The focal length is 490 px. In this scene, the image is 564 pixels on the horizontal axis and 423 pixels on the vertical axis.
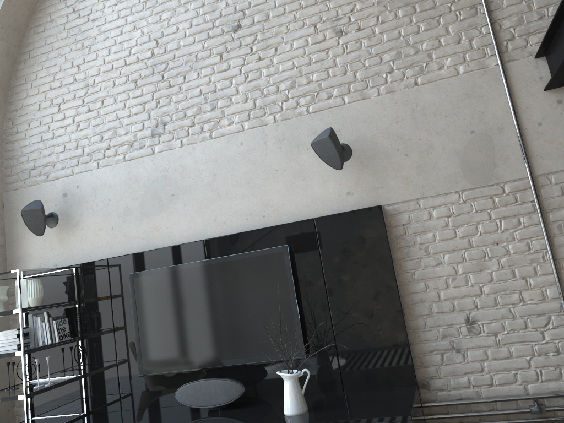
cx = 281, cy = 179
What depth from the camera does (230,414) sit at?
313cm

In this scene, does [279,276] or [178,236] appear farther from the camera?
[178,236]

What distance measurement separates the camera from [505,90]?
3.24 m

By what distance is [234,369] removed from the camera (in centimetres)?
349

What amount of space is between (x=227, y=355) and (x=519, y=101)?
2.64 meters

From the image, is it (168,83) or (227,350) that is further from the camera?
(168,83)

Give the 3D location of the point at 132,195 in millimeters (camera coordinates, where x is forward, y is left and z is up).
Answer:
(4061, 1246, -129)

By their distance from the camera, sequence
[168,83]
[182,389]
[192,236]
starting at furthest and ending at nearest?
[168,83], [192,236], [182,389]

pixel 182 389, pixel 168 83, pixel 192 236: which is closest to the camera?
pixel 182 389

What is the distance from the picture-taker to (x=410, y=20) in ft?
11.5

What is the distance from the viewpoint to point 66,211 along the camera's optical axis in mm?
4250

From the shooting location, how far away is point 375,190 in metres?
3.44

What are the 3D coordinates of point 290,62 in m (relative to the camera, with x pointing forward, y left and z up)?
(3.78, -0.07, 0.91)

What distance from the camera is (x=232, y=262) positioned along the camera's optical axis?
139 inches

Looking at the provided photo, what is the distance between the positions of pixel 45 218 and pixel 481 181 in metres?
3.41

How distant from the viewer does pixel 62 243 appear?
422cm

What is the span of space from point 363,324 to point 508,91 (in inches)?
71.8

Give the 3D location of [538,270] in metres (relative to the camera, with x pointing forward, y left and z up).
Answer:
(3.05, -1.61, -0.57)

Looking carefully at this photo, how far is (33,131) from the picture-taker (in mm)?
4491

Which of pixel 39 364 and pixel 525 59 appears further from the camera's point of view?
pixel 39 364

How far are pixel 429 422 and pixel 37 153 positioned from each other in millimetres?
3882

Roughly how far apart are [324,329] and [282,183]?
1083mm

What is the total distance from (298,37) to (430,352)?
2.46 m
